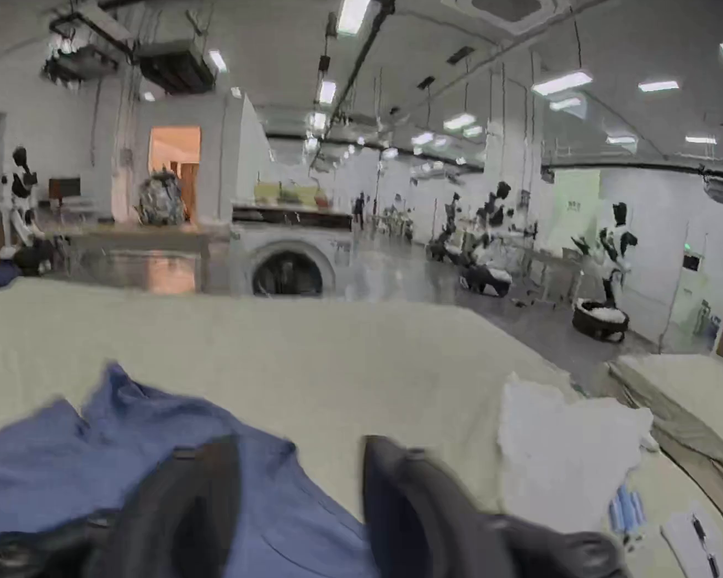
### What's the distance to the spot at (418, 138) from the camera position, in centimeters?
755

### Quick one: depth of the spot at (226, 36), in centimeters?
547

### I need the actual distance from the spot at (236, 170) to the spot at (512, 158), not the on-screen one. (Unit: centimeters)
568

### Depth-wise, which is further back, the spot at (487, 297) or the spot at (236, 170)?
spot at (236, 170)

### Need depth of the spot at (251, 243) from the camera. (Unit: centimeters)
139

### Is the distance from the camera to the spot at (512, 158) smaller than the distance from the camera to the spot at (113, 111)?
nope

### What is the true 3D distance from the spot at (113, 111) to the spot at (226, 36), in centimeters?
347

